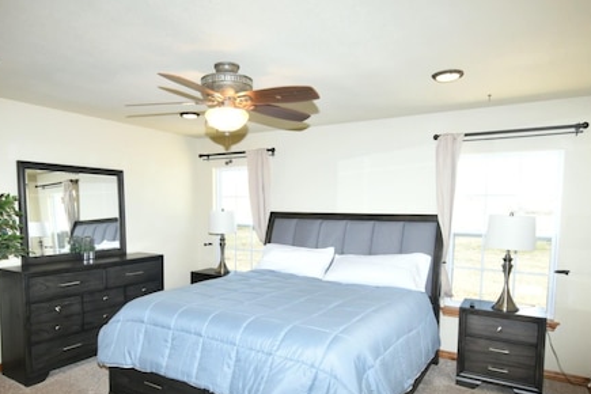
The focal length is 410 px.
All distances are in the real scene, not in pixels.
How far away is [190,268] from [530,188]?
4.15 m

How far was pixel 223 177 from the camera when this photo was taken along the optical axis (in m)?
5.64

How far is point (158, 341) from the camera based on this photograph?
269 centimetres

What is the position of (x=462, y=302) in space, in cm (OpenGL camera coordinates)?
(153, -98, -381)

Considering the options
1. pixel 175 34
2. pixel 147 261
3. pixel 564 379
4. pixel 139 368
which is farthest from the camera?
pixel 147 261

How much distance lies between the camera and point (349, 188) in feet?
15.4

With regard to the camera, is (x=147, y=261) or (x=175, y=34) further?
(x=147, y=261)

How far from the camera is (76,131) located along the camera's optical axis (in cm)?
421

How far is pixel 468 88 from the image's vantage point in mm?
3424

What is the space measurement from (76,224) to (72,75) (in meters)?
1.86

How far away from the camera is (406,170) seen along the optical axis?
14.4 feet

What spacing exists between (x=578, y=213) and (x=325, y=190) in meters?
2.38

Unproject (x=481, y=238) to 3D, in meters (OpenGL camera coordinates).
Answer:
(1.79, -0.42, -4.09)

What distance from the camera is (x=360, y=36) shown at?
2376 millimetres

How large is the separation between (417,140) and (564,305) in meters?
2.00

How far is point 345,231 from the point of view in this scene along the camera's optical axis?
454 centimetres

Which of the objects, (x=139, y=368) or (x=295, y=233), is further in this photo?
(x=295, y=233)

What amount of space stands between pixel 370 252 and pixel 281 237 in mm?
1087

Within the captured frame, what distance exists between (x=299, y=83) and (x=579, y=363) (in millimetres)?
3400

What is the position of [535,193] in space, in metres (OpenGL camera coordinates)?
(2.16, 0.01, -3.90)

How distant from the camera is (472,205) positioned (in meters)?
4.14

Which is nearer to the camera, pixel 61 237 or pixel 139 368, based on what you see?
pixel 139 368

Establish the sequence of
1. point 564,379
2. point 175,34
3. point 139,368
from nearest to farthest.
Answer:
point 175,34
point 139,368
point 564,379
